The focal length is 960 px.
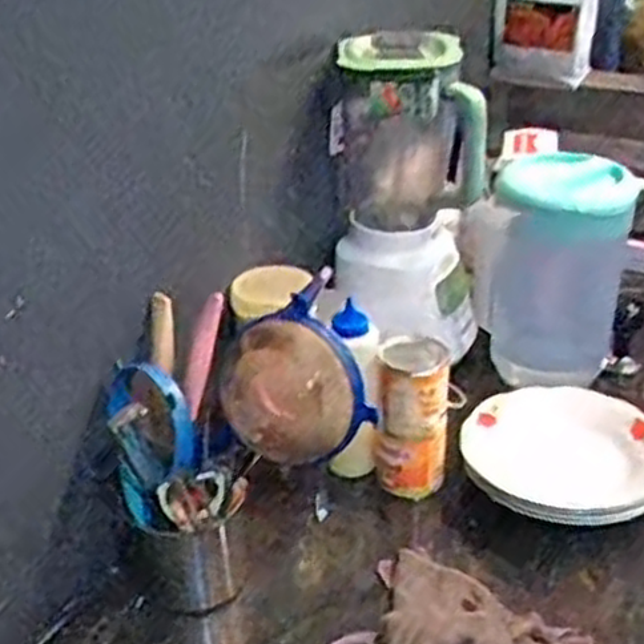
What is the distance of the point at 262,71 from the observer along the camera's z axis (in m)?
1.128

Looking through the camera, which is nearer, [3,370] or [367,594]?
[3,370]

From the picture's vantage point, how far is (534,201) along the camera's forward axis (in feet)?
3.903

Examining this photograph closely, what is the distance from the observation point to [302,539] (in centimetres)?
98.0

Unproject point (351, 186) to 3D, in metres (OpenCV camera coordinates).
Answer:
(0.035, -0.161, 1.165)

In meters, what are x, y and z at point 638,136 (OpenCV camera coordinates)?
(0.542, -0.318, 1.688)

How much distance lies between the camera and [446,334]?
1.250 meters

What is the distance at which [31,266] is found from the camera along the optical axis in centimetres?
84.9

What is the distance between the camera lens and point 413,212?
115.4cm

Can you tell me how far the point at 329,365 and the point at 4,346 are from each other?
0.281 meters

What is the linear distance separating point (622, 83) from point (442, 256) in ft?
2.084

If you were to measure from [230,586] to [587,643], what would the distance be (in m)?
0.335

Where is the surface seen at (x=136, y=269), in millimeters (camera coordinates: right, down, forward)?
(-175, -49, 909)

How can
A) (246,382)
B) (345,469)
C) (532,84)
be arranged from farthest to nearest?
(532,84) → (345,469) → (246,382)

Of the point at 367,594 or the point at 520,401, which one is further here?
the point at 520,401

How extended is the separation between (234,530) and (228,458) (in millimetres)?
133

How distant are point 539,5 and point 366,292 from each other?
0.592 meters

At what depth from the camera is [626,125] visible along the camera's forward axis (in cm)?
166.7

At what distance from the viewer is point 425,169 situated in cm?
117.7

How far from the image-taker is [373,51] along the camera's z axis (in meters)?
1.093

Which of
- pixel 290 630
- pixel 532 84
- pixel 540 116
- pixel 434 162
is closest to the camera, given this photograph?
pixel 290 630

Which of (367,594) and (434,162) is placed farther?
(434,162)

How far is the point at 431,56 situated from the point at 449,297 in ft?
0.958
